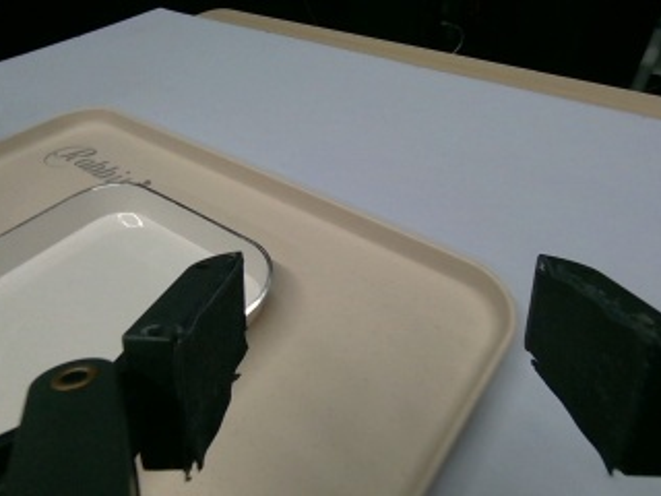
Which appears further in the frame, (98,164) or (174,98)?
(174,98)

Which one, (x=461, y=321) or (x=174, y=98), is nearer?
(x=461, y=321)

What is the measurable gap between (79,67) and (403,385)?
484mm

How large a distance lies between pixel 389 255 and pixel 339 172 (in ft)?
0.297

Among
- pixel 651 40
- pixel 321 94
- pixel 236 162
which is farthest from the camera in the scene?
pixel 651 40

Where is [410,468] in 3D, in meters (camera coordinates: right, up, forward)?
(0.029, -0.080, 0.161)

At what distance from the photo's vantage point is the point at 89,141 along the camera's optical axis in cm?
35.8

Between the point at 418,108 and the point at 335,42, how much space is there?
0.775ft

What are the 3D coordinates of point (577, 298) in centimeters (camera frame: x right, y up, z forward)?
(4.4, -0.9, 7.9)

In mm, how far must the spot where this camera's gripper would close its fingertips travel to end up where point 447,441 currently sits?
83

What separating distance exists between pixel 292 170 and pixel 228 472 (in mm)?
204

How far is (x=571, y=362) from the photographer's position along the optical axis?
8.1 centimetres

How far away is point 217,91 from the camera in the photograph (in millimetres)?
418

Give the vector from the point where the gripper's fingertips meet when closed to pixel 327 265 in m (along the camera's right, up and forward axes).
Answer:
(-0.013, -0.003, 0.128)

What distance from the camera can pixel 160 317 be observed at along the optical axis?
0.072m

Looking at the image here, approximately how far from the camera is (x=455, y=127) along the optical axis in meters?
0.341

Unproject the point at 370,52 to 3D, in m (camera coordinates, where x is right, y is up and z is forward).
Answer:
(0.048, 0.230, 0.527)

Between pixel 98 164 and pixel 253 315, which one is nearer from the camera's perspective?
pixel 253 315

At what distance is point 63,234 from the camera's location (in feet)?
0.898

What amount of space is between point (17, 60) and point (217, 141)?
31.6cm

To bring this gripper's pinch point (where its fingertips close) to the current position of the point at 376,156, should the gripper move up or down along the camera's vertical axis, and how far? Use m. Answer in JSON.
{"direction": "up", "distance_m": 0.072}

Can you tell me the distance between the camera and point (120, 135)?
361 mm

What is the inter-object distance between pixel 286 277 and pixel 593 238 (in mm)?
171

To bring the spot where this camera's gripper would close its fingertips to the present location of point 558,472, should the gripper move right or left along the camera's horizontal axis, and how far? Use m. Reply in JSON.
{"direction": "right", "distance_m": 0.071}

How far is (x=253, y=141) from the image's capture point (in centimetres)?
34.8

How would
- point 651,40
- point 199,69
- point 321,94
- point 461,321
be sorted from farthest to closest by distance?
point 651,40
point 199,69
point 321,94
point 461,321

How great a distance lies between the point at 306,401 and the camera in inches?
7.26
